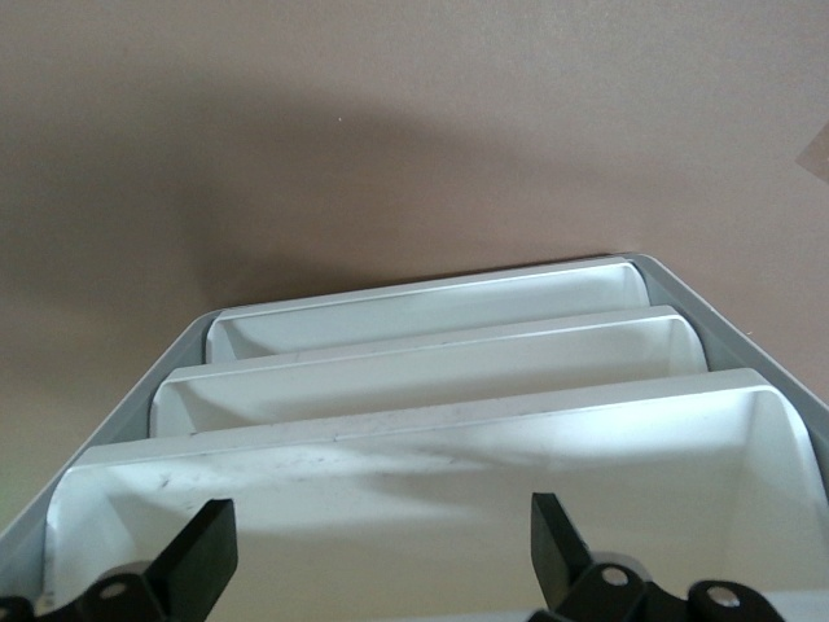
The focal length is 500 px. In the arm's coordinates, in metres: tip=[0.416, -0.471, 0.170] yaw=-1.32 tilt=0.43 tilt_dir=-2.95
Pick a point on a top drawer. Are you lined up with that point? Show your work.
Top drawer: pixel (416, 447)
Going straight down, the gripper lands at: (390, 464)
Offset right in the image ≈ 0.010 m
Offset up in the image ≈ 0.007 m
Image right, in the arm's axes = (cos(yaw), sin(yaw)) = (cos(-1.32), sin(-1.32)) = (0.248, -0.969)
Image up, in the arm's axes = (-sin(yaw), cos(yaw)) = (0.969, 0.248)
Move = offset right × image right + offset up × image up = 0.010 × (0.248, -0.969) + 0.007 × (0.969, 0.248) = (0.009, -0.008) m
New position = tip + move = (0.416, -0.471) + (0.009, -0.008) = (0.425, -0.479) m
Length of the move = √(0.009² + (-0.008)²) = 0.012 m
Lined up (within 0.02 m)? 0.012 < 0.02, so yes
